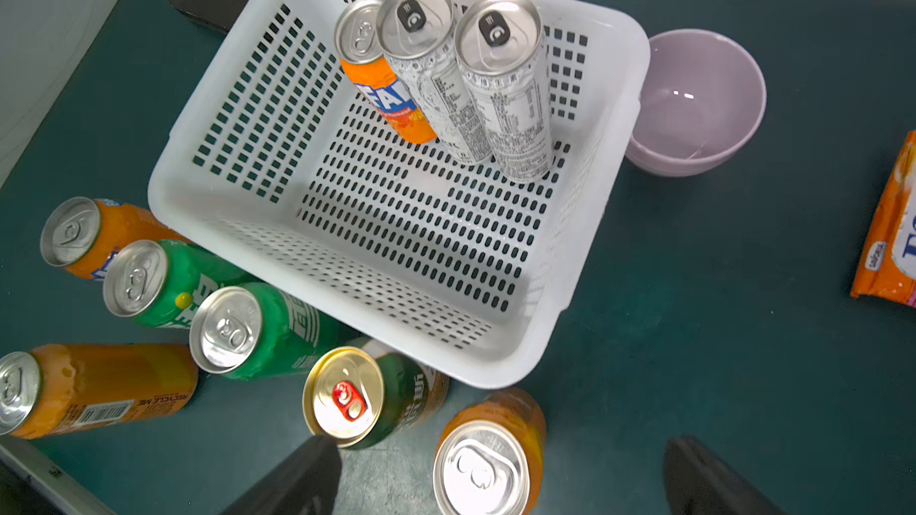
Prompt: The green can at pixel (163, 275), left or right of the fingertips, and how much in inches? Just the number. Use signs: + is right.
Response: -9.8

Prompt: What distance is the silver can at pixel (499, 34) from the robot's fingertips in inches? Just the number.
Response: 8.4

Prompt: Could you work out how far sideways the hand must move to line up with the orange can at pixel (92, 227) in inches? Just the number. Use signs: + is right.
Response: -12.7

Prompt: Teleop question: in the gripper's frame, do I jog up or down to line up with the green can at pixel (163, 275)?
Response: down

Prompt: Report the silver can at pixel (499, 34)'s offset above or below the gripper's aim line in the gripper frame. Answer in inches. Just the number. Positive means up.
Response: 4.4

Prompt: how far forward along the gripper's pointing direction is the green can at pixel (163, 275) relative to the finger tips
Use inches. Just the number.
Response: 6.2

